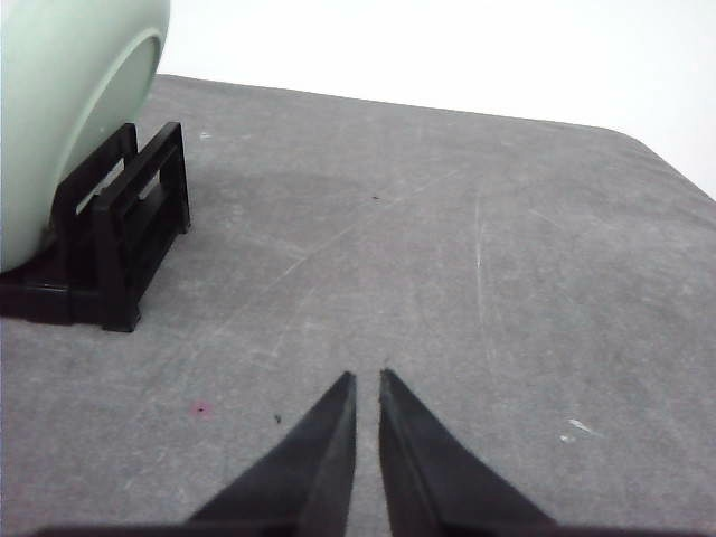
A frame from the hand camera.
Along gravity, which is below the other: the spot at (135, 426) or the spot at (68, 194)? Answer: The spot at (135, 426)
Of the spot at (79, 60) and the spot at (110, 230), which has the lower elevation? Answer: The spot at (110, 230)
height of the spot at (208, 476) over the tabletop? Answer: About 0.0 cm
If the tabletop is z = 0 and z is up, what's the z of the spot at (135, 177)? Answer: About 7.5 cm
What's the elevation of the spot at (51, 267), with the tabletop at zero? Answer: About 2.9 cm
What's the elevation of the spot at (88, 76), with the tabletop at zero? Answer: About 13.5 cm
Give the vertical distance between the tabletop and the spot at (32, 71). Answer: About 14.1 cm
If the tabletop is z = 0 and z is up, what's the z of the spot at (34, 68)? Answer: About 14.2 cm
